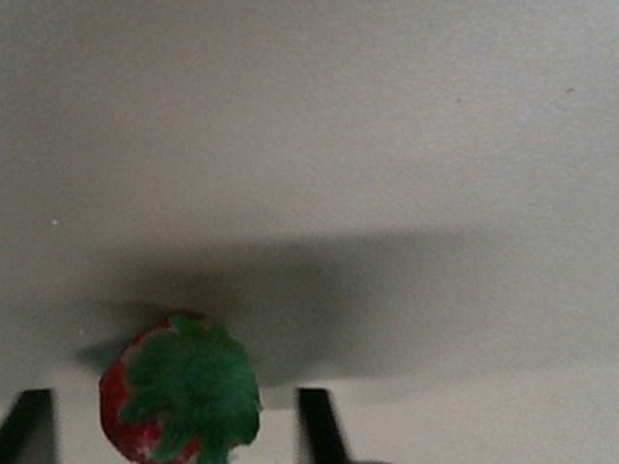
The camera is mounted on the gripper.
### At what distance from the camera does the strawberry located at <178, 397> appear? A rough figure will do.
roughly 0.14 metres

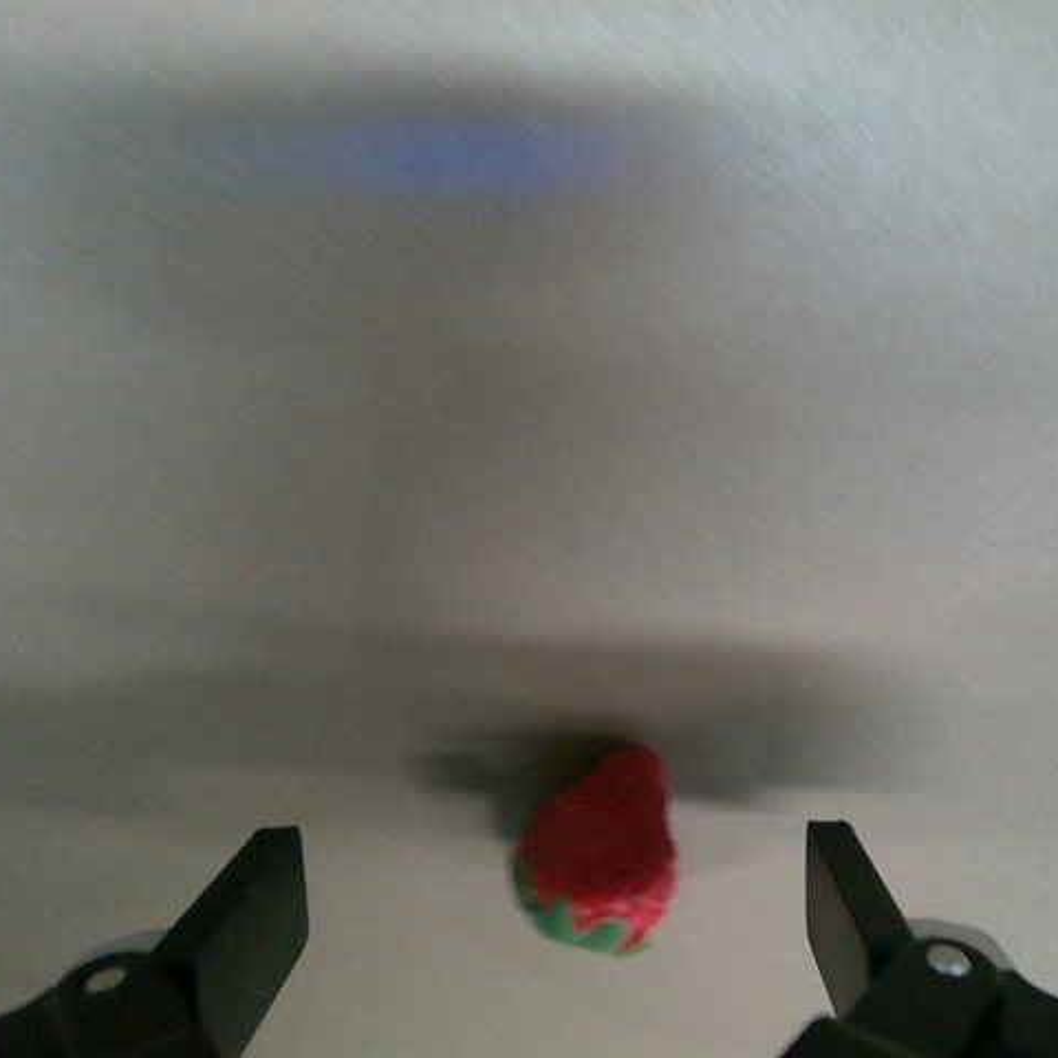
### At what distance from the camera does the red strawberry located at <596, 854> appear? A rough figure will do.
roughly 0.15 metres

